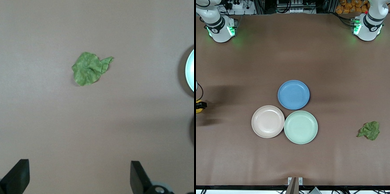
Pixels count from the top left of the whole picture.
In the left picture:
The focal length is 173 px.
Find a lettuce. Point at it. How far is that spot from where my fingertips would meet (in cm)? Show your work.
Where the fingertips would meet: pixel (80, 169), depth ≈ 16.4 cm
Lettuce: pixel (90, 69), depth ≈ 56.8 cm
Ahead = object depth − fingertip depth = 56.8 − 16.4 = 40.4 cm
Right of the fingertips ≈ 0.9 cm
Down from the fingertips ≈ -17.8 cm
Straight-line distance = √(ahead² + right² + down²) = √(40.4² + 0.9² + (-17.8)²) = 44.2 cm
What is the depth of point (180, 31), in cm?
56.4
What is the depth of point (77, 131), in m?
0.599
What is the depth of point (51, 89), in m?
0.587
